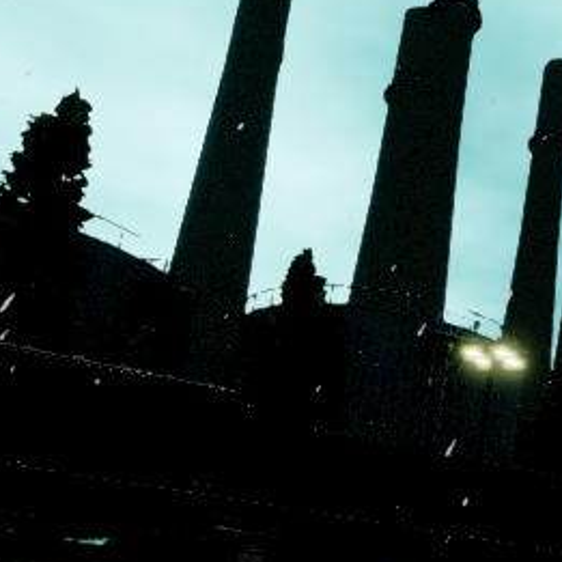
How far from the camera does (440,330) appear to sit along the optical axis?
34215 millimetres

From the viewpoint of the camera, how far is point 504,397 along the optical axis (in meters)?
37.9

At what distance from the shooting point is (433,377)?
35.5 metres

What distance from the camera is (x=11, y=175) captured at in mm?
28861
